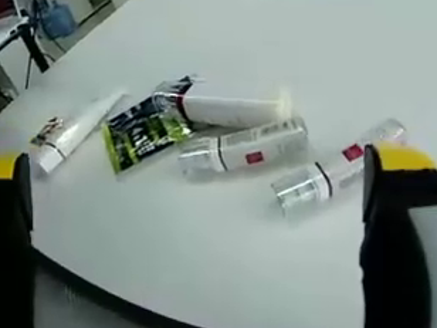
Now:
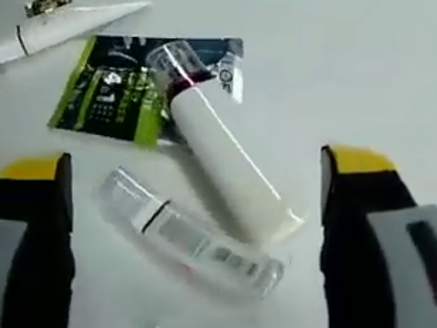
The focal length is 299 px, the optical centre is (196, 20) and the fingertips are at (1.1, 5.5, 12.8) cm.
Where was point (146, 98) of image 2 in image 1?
[165, 125]
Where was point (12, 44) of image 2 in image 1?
[49, 154]
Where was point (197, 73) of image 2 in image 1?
[186, 87]
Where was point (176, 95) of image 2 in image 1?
[182, 102]
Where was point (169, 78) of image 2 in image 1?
[171, 102]
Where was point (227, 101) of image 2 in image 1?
[209, 87]
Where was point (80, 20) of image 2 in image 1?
[85, 117]
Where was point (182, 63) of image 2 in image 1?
[174, 91]
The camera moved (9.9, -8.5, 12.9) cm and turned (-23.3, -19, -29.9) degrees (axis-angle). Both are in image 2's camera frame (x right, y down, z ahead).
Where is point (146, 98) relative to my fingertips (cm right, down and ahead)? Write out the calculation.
In image 1: (165, 125)
Lens distortion: small
Corrected for the turn = (165, 125) rotated by (23.3, 19, 29.9) degrees = (246, 1)
Parallax in x = 246 - 146 = 100 px
Pixels from centre = 246 - 196 = 50 px
Depth = (focal length * move right - pixels from centre * move ahead) / parallax = (299 * 9.9 - 50 * 12.9) / 100 = (2960.1 - 645) / 100 = 2315.1 / 100 = 23.2 cm
Right of the camera: about -4.0 cm
Down from the camera: about 6.3 cm
Offset = (right, down, depth) - fingertips = (-4.0, 6.3, 23.2) - (1.1, 5.5, 12.8) = (-5.1, 0.8, 10.4) cm
Between the fingers? no
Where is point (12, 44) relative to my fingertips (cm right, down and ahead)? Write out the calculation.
In image 1: (49, 154)
Lens distortion: noticeable, but triangulation still works here
Corrected for the turn = (49, 154) rotated by (23.3, 19, 29.9) degrees = (149, -31)
Parallax in x = 149 - 12 = 137 px
Pixels from centre = 149 - 196 = -47 px
Depth = (focal length * move right - pixels from centre * move ahead) / parallax = (299 * 9.9 - (-47) * 12.9) / 137 = (2960.1 - (-606.3)) / 137 = 3566.4 / 137 = 26.0 cm
Right of the camera: about -18.6 cm
Down from the camera: about 2.5 cm
Offset = (right, down, depth) - fingertips = (-18.6, 2.5, 26.0) - (1.1, 5.5, 12.8) = (-19.7, -3.0, 13.2) cm
Between the fingers? no
